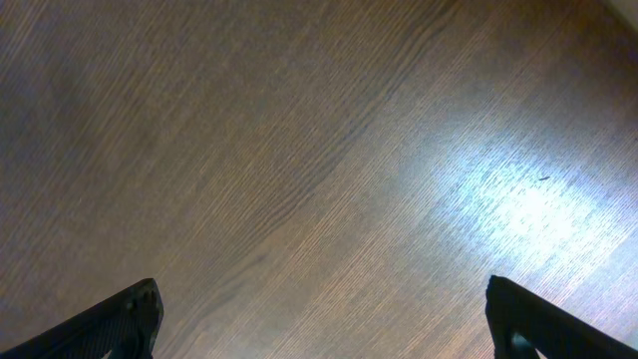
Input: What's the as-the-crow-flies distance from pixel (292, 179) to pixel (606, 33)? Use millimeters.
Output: 305
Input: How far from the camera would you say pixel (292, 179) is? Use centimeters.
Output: 29.8
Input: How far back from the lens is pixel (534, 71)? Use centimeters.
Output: 28.6
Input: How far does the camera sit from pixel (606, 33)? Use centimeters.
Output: 28.1
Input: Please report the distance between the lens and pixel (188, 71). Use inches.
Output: 10.9
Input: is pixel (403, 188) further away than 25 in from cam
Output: No.
